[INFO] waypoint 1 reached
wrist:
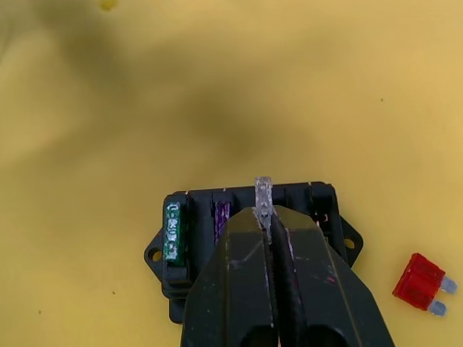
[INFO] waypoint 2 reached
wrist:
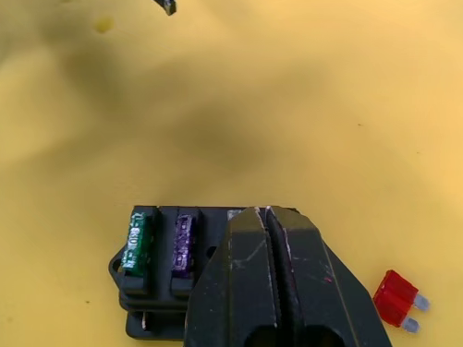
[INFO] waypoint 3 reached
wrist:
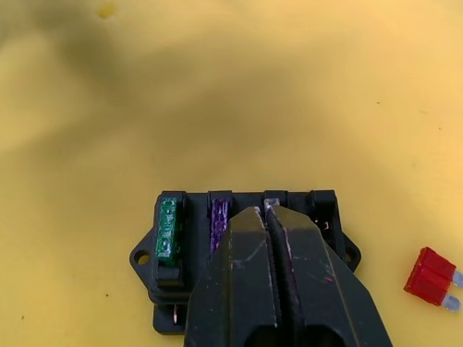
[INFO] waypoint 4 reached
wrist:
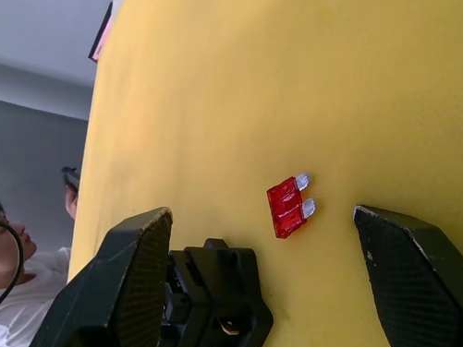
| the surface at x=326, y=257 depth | 107 mm |
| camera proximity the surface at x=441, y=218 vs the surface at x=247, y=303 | The surface at x=441, y=218 |
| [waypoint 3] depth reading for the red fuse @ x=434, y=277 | 130 mm |
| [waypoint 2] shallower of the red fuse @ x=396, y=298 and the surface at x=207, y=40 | The red fuse @ x=396, y=298 |
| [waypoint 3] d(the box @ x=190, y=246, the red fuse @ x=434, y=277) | 89 mm |
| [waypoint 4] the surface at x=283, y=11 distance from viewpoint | 148 mm |
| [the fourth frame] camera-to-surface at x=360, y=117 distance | 105 mm |
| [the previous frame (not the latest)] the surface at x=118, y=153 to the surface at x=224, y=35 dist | 89 mm |
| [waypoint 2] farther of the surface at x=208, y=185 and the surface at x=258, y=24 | The surface at x=258, y=24 |
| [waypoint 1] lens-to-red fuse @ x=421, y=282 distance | 136 mm |
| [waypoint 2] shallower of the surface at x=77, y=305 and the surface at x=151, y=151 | The surface at x=77, y=305 |
